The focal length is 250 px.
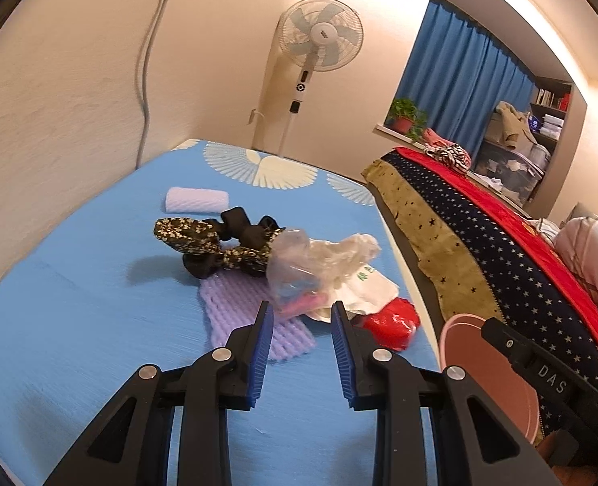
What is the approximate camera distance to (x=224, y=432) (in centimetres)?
4.8

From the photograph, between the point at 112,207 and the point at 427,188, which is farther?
the point at 427,188

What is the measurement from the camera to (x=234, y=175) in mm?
462

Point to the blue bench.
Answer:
[81, 326]

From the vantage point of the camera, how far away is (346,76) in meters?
1.29

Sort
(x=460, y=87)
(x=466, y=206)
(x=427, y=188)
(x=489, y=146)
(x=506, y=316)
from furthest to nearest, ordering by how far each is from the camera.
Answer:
(x=489, y=146)
(x=460, y=87)
(x=427, y=188)
(x=466, y=206)
(x=506, y=316)

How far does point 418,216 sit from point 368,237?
1.979ft

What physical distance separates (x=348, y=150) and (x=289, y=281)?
157.3 centimetres

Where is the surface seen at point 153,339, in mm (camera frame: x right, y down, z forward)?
(-113, 75, 158)

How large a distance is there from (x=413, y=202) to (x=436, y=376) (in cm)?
82.1

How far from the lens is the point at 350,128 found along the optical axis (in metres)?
1.49

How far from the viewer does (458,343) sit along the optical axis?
0.33 metres

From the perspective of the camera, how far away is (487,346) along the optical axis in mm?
315

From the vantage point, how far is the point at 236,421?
0.427 feet

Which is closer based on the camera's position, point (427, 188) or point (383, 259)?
point (383, 259)

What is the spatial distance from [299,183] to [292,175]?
3.3cm

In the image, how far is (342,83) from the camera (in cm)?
131.8

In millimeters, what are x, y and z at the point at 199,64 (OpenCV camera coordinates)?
(-225, -404, 421)
